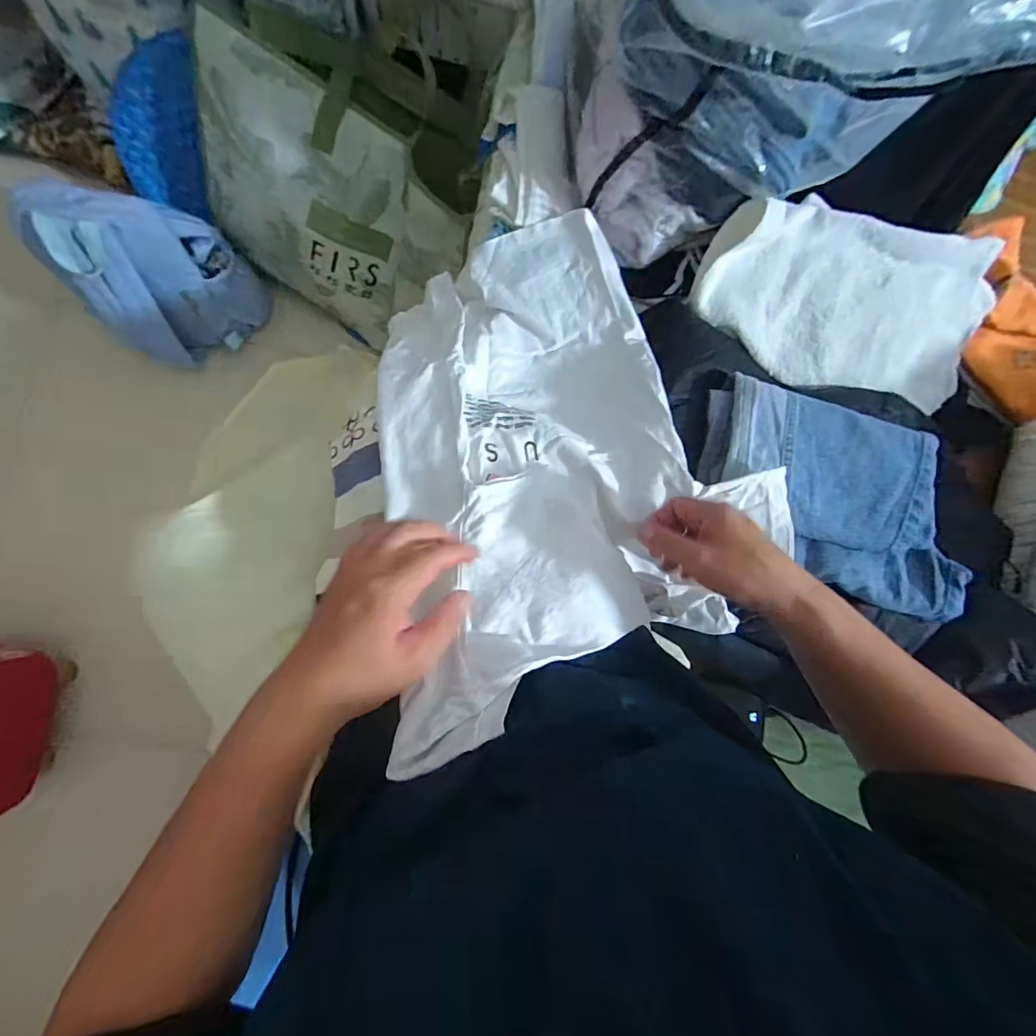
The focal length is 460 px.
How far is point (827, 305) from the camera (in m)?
0.48
